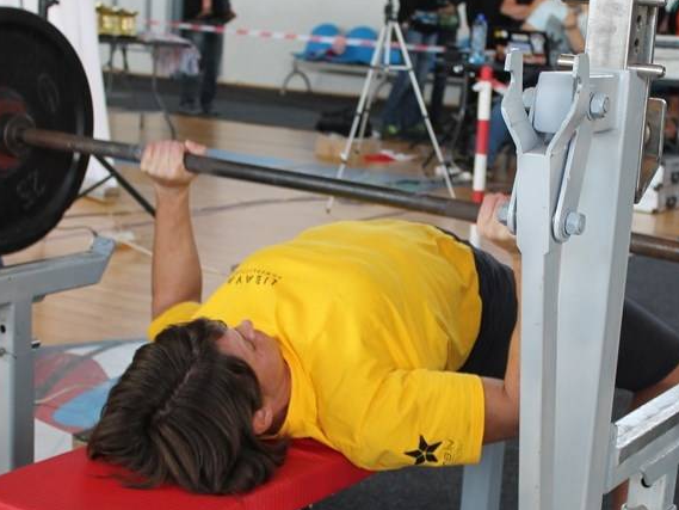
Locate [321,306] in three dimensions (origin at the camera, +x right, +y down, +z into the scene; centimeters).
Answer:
(-3, 8, 195)

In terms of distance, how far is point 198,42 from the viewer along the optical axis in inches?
407

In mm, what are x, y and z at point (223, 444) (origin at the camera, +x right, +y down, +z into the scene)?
(-162, 265, 1723)

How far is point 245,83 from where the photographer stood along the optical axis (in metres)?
13.6

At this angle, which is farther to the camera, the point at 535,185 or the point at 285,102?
the point at 285,102

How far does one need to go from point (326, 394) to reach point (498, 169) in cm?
649

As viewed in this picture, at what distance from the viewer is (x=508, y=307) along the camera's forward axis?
2.28 metres

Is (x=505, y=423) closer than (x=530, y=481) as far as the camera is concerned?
No

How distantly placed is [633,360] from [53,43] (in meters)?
1.37

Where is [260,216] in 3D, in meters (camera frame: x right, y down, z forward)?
(-0.40, -0.19, 6.27)

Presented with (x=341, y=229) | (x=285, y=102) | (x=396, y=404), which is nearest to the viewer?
(x=396, y=404)

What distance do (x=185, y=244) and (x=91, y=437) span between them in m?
0.61

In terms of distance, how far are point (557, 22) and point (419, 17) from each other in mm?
1286

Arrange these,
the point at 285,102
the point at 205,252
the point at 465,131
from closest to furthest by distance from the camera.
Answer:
the point at 205,252 < the point at 465,131 < the point at 285,102

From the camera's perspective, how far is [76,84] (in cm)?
273

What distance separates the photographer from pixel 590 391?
1487mm

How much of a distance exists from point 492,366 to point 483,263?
19 centimetres

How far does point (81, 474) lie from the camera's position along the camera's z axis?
1.79m

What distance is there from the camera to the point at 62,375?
3.65 m

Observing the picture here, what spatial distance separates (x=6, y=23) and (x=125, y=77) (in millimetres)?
9701

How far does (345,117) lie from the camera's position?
30.6 ft

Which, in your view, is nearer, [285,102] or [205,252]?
[205,252]

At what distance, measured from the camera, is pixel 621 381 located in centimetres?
222
